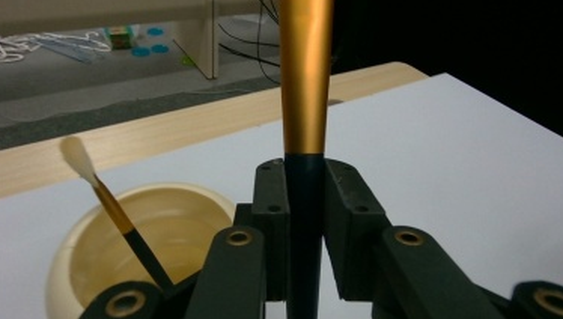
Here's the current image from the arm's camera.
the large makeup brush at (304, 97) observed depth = 3 inches.
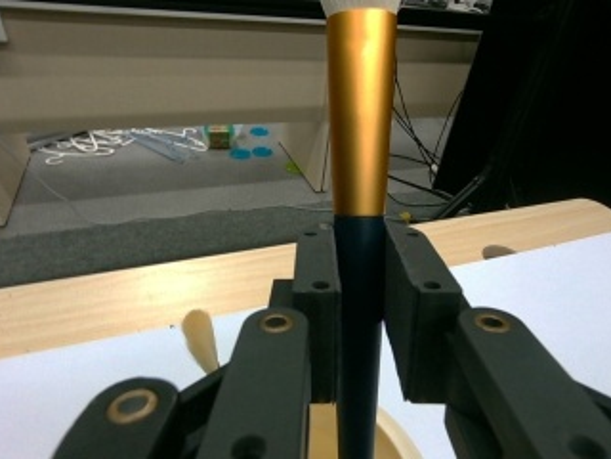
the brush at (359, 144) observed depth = 3 inches.
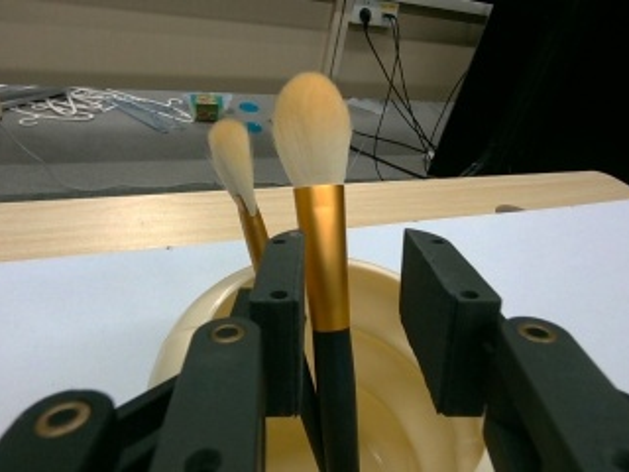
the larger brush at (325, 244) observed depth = 5 inches.
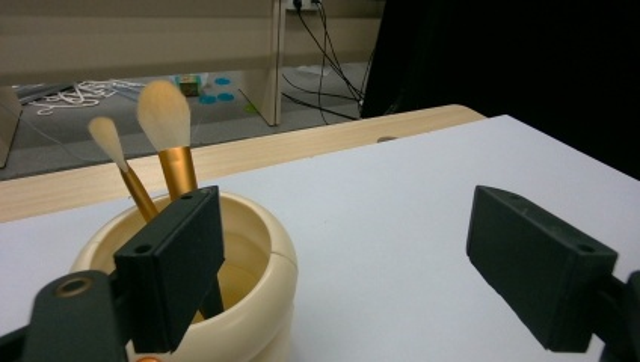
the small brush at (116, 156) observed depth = 6 inches.
